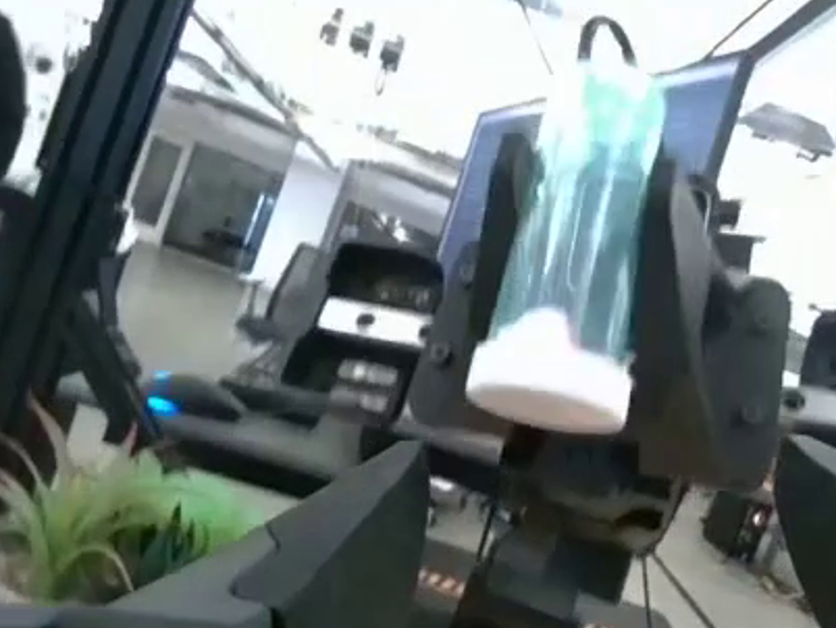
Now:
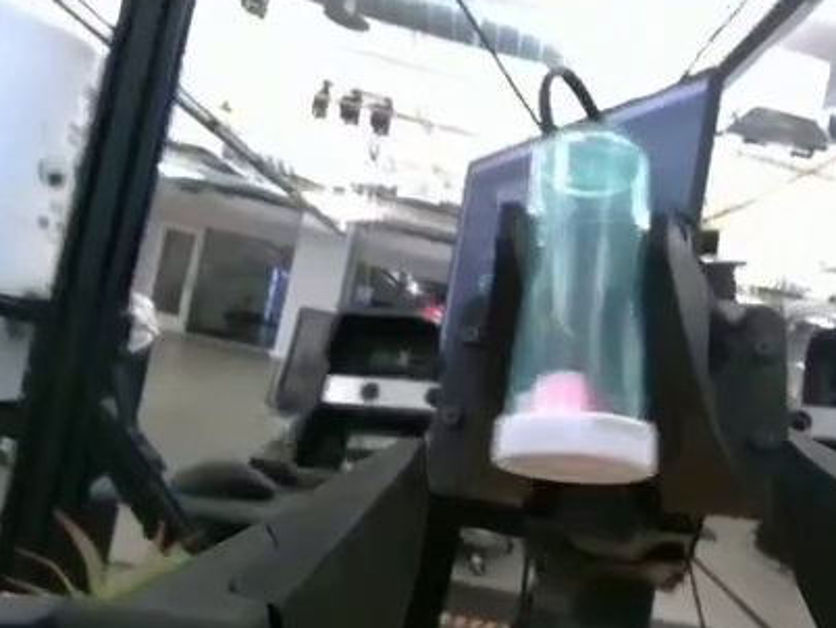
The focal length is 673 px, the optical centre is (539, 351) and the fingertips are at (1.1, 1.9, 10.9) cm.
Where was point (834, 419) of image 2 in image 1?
[827, 402]
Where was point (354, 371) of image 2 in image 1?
[356, 297]
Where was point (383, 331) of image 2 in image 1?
[389, 264]
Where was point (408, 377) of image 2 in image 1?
[408, 310]
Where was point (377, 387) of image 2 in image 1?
[374, 318]
